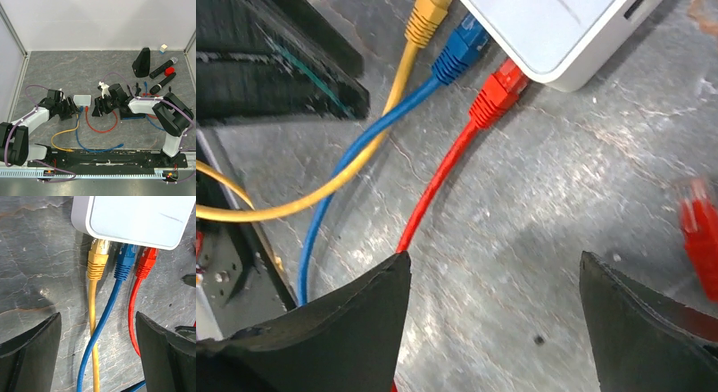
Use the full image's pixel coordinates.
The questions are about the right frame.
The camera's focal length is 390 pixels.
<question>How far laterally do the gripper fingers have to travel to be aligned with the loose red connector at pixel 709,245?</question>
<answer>7.0 cm right</answer>
